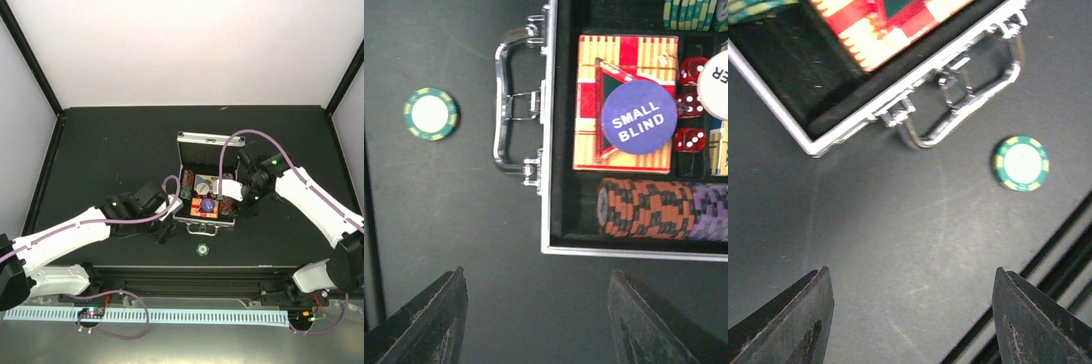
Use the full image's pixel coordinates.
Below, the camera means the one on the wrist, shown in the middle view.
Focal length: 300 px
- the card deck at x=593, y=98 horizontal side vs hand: right
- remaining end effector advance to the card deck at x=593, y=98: 13.4 cm
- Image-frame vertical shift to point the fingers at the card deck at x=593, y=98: up
